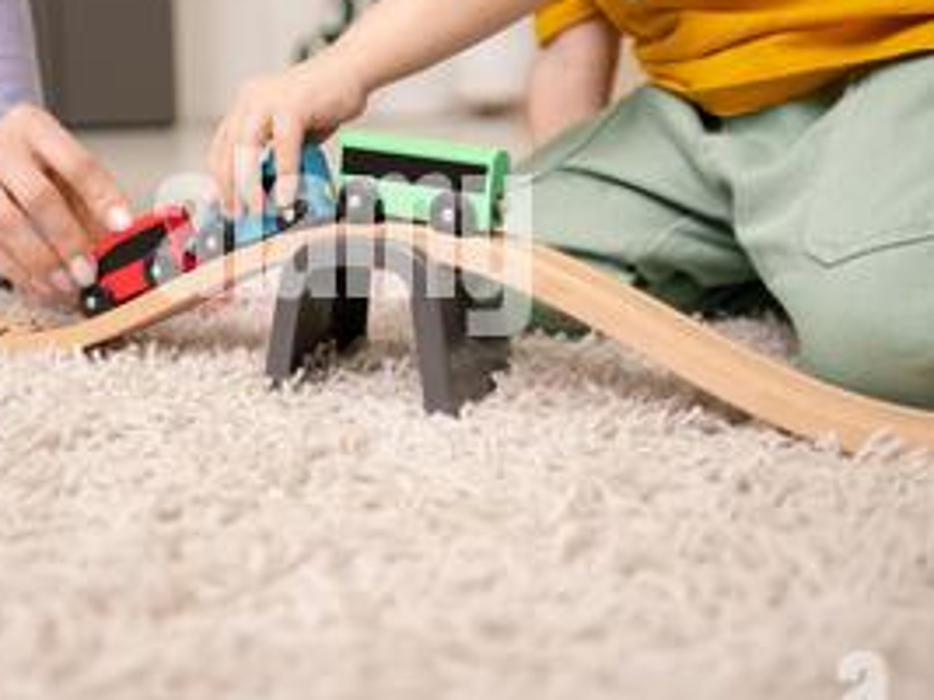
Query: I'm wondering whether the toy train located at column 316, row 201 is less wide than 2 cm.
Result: No.
